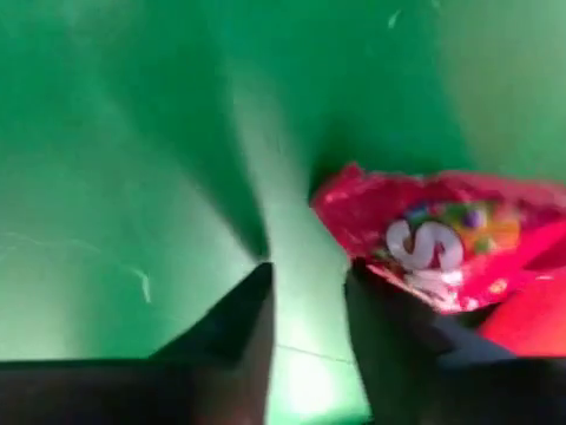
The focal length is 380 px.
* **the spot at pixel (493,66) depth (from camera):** 8.0 cm
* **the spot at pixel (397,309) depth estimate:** 7.5 cm
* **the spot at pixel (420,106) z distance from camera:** 8.4 cm
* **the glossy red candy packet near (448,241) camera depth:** 8.2 cm
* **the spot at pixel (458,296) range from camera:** 8.9 cm
